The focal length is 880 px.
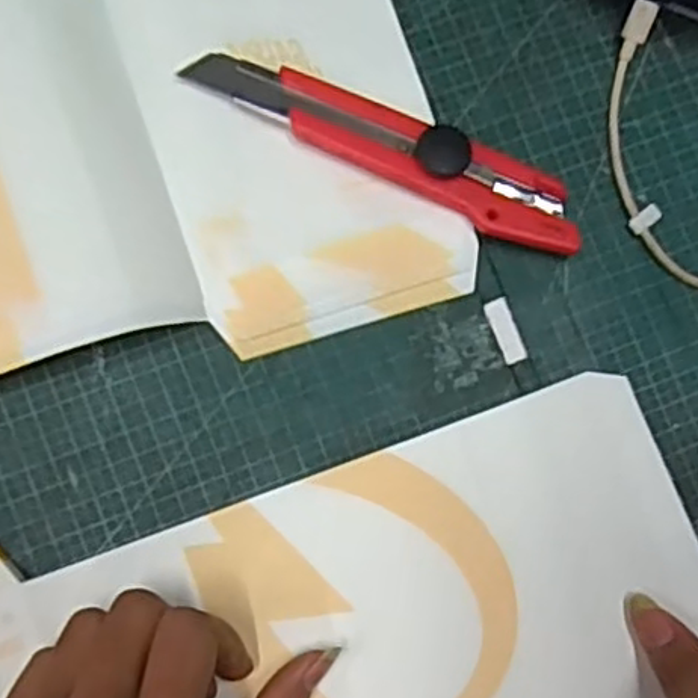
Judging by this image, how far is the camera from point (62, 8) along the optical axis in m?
0.372

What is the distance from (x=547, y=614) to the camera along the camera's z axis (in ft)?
1.092

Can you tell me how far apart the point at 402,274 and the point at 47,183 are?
0.456 ft

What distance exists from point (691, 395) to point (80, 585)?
258 mm

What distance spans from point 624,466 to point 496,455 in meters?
0.052

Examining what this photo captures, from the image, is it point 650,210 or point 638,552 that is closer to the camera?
point 638,552

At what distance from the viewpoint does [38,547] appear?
342 millimetres

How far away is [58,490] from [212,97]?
167mm

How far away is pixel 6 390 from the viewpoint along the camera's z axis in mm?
357

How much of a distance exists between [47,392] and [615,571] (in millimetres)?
235

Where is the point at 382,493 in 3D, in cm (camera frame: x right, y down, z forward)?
(1.4, 5.8, 34.2)

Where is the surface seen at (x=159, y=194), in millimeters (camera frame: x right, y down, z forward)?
(-73, -58, 364)

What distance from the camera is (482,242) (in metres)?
0.374

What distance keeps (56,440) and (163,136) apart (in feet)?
0.418

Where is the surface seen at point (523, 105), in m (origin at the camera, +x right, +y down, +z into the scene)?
(0.077, -0.104, 0.393)

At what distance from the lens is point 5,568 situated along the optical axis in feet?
1.095

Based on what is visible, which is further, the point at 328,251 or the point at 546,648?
the point at 328,251

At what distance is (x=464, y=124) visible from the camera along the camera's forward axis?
15.32 inches

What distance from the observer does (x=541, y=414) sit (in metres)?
0.352

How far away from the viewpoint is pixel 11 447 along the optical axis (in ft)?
1.152
